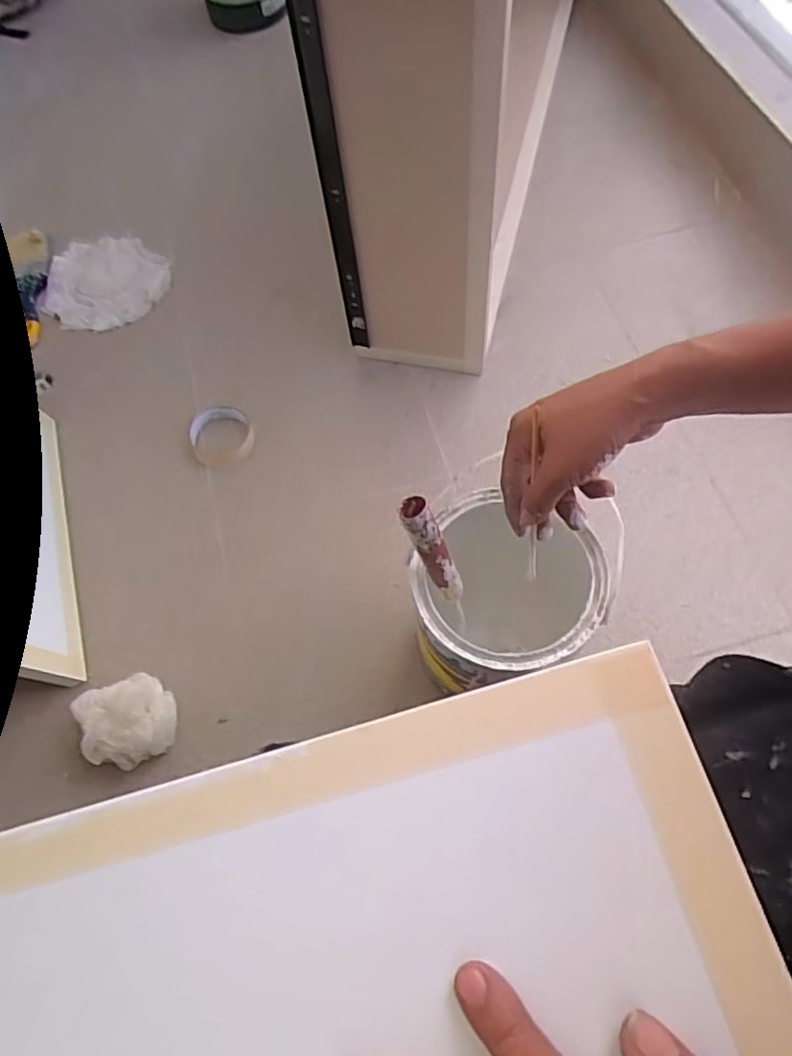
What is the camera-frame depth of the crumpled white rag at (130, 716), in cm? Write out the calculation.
Edges: (79, 740), (177, 707)
Physical size parallel to the image plane: about 10.8 cm
Size in pixels = sqrt((177 - 79)^2 + (740 - 707)^2) = 103 px
Focal length: about 650 px
Depth = focal length * physical size / size in pixels = 650 * 10.8 / 103 = 68.2 cm
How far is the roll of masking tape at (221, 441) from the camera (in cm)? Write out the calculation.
Edges: (188, 437), (254, 437)
Physical size parallel to the image plane: about 8.8 cm
Size in pixels = 254 - 188 = 66 px
Depth = focal length * physical size / size in pixels = 650 * 8.8 / 66 = 86.7 cm
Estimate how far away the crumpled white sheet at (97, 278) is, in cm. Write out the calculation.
Edges: (46, 283), (171, 283)
Physical size parallel to the image plane: about 19.3 cm
Size in pixels = 171 - 46 = 125 px
Depth = focal length * physical size / size in pixels = 650 * 19.3 / 125 = 100.4 cm
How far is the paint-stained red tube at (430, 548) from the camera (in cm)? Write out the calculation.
Edges: (406, 498), (457, 600)
Physical size parallel to the image plane: about 9.5 cm
Size in pixels = sqrt((457 - 406)^2 + (600 - 498)^2) = 114 px
Depth = focal length * physical size / size in pixels = 650 * 9.5 / 114 = 54.2 cm
